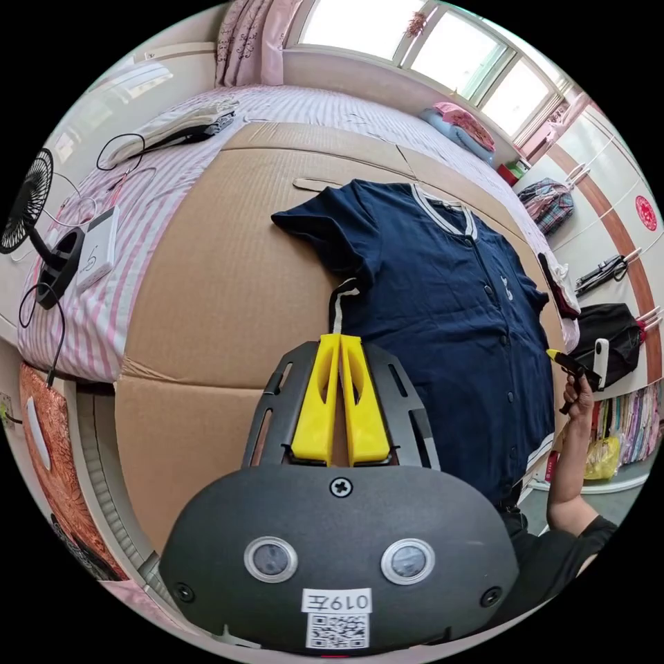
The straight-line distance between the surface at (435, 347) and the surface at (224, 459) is 371 mm.
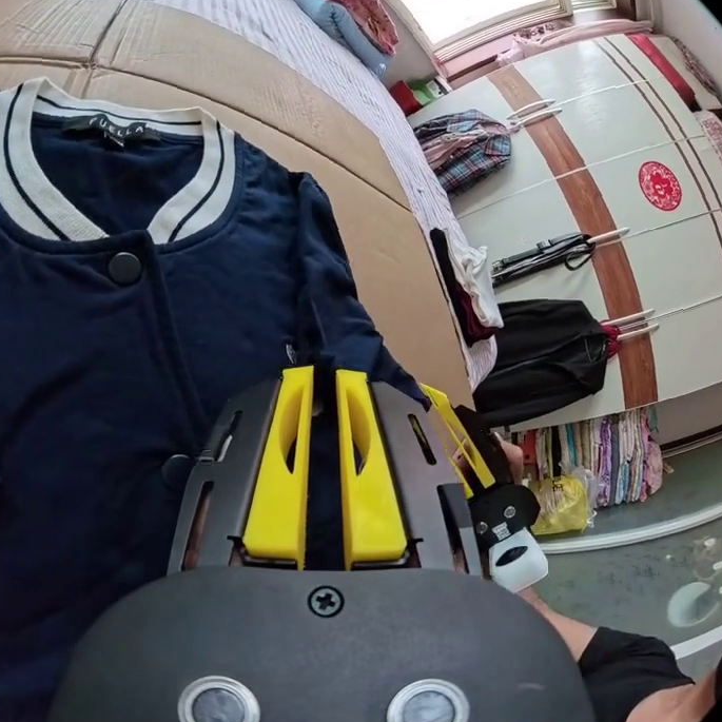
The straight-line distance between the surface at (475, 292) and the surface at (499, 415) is 1677 mm.
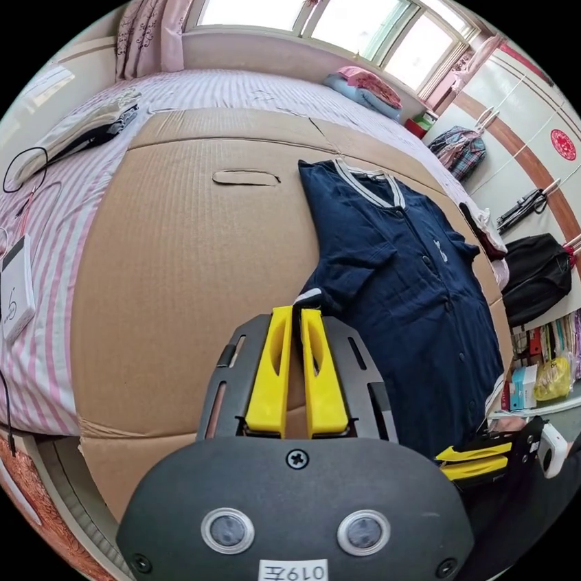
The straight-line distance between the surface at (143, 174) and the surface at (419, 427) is 784 mm.
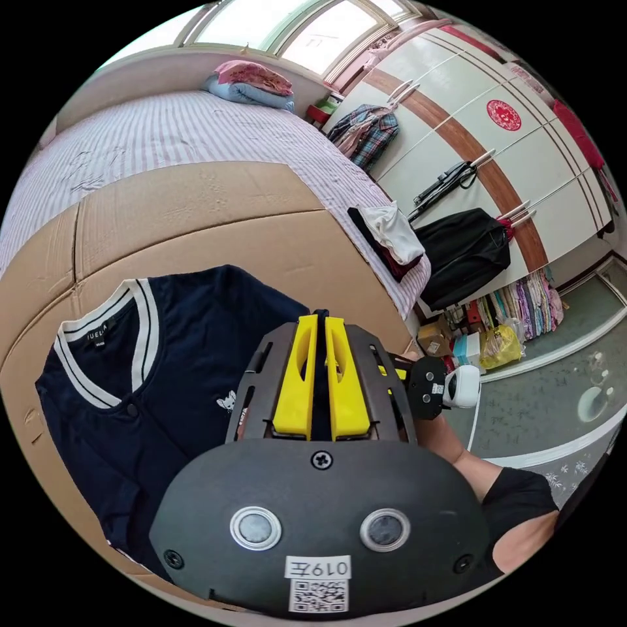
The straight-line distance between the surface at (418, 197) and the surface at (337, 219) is 1862 mm.
